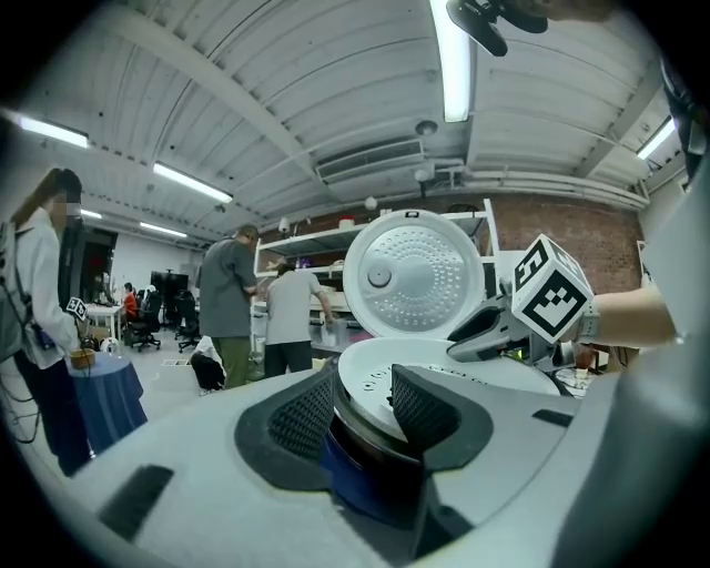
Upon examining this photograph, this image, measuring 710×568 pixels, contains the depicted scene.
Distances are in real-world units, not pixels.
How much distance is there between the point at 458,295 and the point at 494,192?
2.48 meters

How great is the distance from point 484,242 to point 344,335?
6.417ft

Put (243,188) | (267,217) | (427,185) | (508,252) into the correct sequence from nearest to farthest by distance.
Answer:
(508,252), (427,185), (243,188), (267,217)

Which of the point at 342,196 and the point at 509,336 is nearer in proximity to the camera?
the point at 509,336

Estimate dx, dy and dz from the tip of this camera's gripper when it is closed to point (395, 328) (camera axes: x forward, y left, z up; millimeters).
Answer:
(182, -54, -27)

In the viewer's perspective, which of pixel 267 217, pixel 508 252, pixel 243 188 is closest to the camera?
pixel 508 252

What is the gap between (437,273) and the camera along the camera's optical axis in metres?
0.30

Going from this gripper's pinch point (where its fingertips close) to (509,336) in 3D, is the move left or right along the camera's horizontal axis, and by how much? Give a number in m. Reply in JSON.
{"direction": "right", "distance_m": 0.165}

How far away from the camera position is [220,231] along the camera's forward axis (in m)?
3.64

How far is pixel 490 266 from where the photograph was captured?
1280 millimetres

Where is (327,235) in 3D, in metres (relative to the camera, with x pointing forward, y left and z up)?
(1.847, 0.376, 0.554)

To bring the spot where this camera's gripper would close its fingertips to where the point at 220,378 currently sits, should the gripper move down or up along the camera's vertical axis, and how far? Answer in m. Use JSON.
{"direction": "down", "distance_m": 0.904}

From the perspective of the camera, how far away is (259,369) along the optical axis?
1.93 meters

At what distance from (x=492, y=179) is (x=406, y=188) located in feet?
3.54

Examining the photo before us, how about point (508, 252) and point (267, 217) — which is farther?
point (267, 217)

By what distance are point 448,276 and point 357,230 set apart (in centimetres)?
151.2

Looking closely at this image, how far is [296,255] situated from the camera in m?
2.67

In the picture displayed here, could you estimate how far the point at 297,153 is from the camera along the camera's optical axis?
1.51 meters

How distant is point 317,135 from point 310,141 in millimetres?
129

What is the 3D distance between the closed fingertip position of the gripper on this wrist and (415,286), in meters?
0.22

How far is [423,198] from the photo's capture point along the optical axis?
1744 millimetres

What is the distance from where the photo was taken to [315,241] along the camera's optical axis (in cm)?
203.1

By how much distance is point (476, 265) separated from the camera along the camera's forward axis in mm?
279

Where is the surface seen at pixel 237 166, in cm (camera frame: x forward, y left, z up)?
(172.7, 169.8, 162.5)

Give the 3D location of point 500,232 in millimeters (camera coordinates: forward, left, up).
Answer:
(1684, -1741, 647)

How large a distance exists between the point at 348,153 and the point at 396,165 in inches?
24.94
